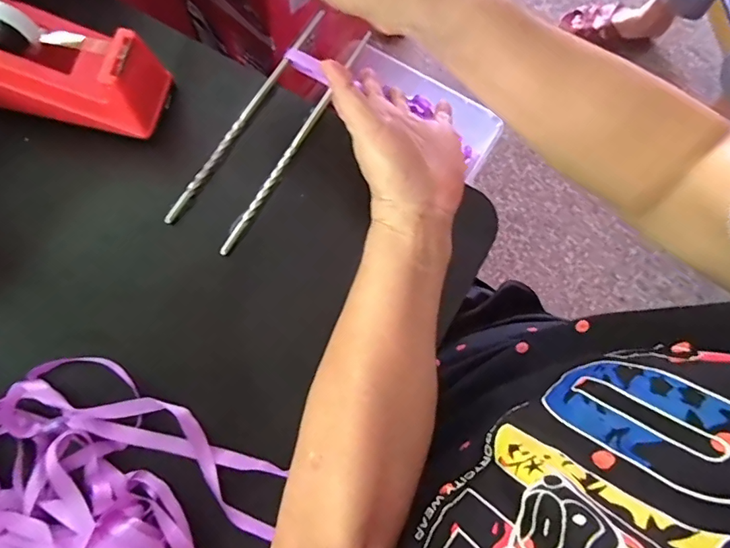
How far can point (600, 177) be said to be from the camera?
0.33 metres

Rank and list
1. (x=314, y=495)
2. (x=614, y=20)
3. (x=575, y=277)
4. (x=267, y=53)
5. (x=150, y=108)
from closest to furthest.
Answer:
(x=314, y=495) → (x=150, y=108) → (x=267, y=53) → (x=575, y=277) → (x=614, y=20)

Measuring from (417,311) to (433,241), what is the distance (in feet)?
0.16

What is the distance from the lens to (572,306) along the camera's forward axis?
3.880 ft

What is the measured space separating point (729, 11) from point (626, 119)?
1489mm

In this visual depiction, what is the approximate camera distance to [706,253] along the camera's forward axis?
12.66 inches

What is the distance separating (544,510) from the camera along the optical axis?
219 millimetres

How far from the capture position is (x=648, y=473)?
0.22 metres

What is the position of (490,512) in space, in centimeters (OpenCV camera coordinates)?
(6.0, 11.6, 24.5)

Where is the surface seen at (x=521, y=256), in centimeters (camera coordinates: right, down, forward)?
(37.3, -4.4, 118.4)

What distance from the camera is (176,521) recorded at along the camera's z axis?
0.971 ft

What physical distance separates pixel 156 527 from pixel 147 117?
0.28 m

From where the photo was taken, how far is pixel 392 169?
306 millimetres

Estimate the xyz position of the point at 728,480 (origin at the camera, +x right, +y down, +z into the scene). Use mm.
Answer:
(139, 79, 201)

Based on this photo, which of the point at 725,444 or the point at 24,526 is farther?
the point at 24,526

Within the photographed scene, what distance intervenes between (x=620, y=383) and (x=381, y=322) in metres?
0.12

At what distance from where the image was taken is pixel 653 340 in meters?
0.30

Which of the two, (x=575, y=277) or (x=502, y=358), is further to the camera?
(x=575, y=277)

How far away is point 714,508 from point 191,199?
0.34m

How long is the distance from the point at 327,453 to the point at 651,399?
0.16 metres

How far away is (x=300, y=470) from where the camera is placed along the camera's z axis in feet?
0.89

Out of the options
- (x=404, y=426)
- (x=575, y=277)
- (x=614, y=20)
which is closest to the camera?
(x=404, y=426)
